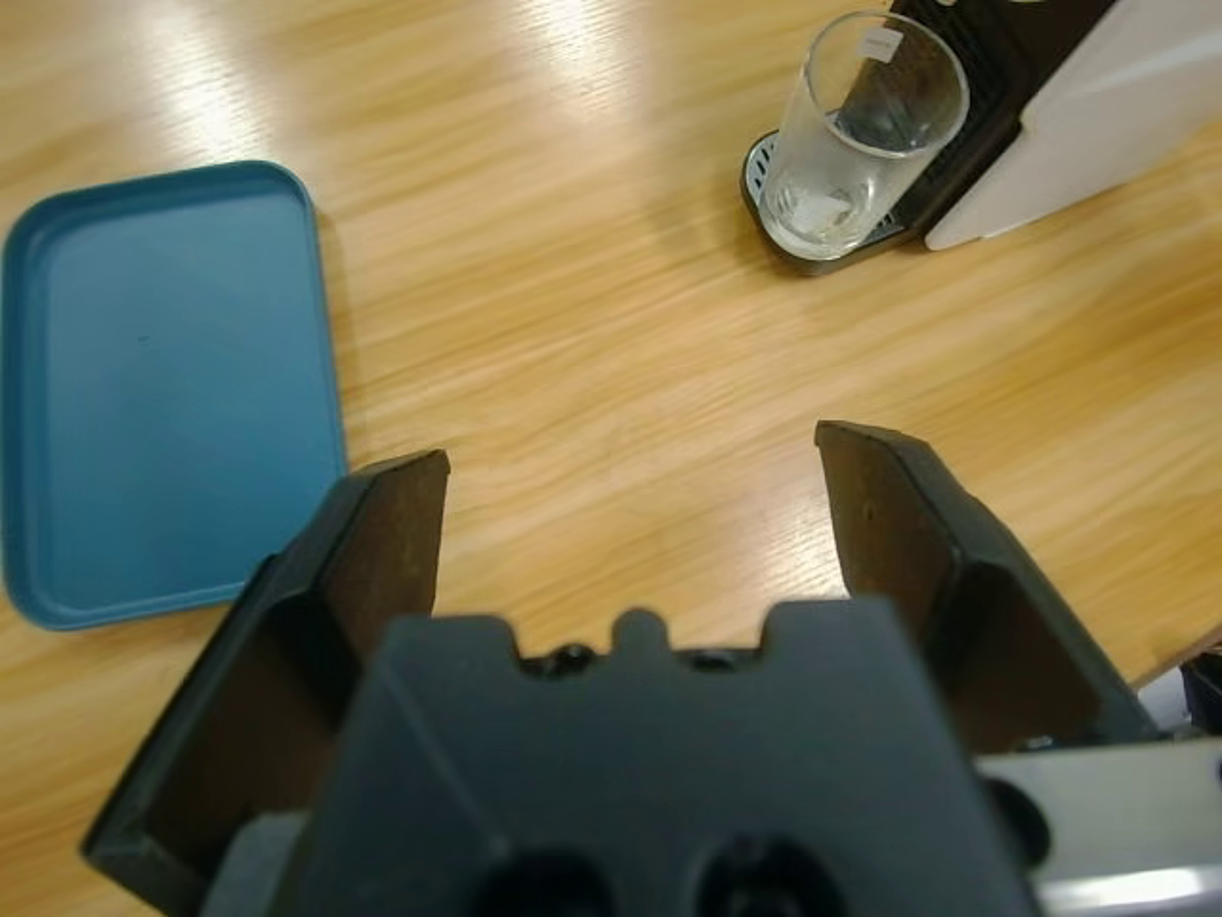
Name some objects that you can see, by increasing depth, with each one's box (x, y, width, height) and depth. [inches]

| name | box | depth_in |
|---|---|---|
| white coffee machine | [741, 0, 481, 275] | 9.0 |
| clear glass cup | [760, 11, 210, 249] | 10.8 |
| blue tray | [0, 162, 346, 467] | 11.6 |

